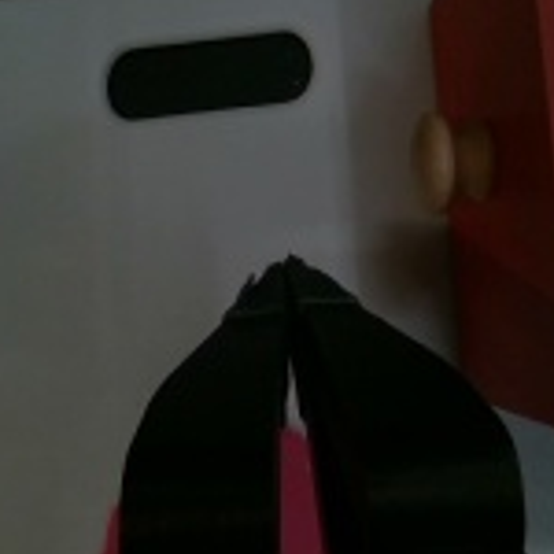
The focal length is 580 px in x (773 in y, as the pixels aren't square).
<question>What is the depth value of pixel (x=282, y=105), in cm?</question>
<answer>About 23.5cm.</answer>
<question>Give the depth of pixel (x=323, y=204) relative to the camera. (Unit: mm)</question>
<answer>It's about 233mm away.</answer>
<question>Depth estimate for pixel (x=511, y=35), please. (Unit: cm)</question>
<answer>Depth: 15.8cm.</answer>
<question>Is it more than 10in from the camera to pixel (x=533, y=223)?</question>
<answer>no</answer>
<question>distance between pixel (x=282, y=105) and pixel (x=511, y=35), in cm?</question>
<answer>Best guess: 9.9cm.</answer>
